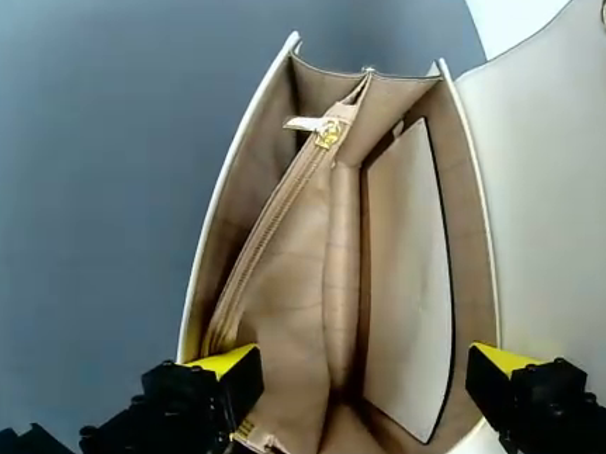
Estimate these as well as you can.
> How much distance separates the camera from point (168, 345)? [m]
0.175 m
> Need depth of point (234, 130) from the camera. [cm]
21.3 cm
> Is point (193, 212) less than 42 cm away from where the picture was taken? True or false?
True
